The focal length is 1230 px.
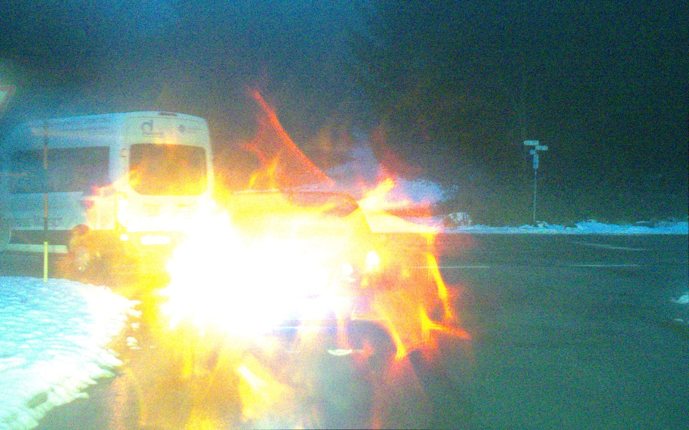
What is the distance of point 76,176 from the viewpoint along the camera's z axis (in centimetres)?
1742

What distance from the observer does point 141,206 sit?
62.9ft

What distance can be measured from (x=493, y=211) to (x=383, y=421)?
3297cm

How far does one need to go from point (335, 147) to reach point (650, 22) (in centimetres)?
4392

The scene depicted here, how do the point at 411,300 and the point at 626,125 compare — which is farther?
the point at 626,125

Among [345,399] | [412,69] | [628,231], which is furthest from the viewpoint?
[412,69]

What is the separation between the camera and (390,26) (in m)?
55.8

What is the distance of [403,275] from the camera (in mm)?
9579

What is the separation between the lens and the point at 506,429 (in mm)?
7963

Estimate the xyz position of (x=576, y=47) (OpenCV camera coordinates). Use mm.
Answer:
(9506, -6603, 49982)

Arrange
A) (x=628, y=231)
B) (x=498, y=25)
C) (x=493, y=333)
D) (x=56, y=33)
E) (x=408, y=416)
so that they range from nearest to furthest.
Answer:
(x=408, y=416) < (x=493, y=333) < (x=56, y=33) < (x=628, y=231) < (x=498, y=25)

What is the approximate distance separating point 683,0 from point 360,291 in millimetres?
44229

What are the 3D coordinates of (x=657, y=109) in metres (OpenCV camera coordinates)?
(12.87, -4.12, 50.24)

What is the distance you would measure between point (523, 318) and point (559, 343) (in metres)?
2.12

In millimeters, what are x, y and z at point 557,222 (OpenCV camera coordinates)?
(6762, 381, 38620)

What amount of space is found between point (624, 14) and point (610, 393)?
1720 inches

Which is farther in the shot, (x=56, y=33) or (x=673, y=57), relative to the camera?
(x=673, y=57)

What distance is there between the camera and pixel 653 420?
8388 mm

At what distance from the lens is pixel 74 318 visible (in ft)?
40.9

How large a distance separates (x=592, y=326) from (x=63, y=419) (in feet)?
23.4

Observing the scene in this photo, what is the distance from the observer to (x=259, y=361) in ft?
31.3

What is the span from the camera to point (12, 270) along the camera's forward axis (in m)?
17.5

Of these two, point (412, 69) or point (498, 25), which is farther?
point (412, 69)
